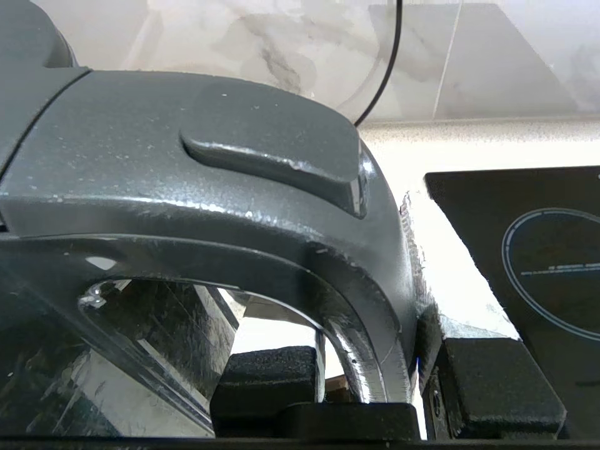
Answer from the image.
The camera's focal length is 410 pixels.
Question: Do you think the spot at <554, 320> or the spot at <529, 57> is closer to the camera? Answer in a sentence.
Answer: Checking the spot at <554, 320> against the spot at <529, 57>, the one with less depth is the spot at <554, 320>.

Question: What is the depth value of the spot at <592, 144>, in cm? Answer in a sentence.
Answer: Relative to the camera, the spot at <592, 144> sits at a depth of 59.7 centimetres.

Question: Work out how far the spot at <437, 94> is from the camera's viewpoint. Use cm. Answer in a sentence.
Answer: From the viewpoint of this photo, the spot at <437, 94> is 55.7 centimetres away.

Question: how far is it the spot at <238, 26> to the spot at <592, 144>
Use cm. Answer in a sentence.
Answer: A straight line from the spot at <238, 26> to the spot at <592, 144> would be 54.4 centimetres long.

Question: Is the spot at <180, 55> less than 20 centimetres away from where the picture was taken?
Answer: no

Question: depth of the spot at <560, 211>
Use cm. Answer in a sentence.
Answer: From the lens, the spot at <560, 211> is about 51.8 centimetres away.

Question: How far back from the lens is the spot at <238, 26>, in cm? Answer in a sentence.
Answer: By my estimate, the spot at <238, 26> is 48.1 centimetres from the camera.

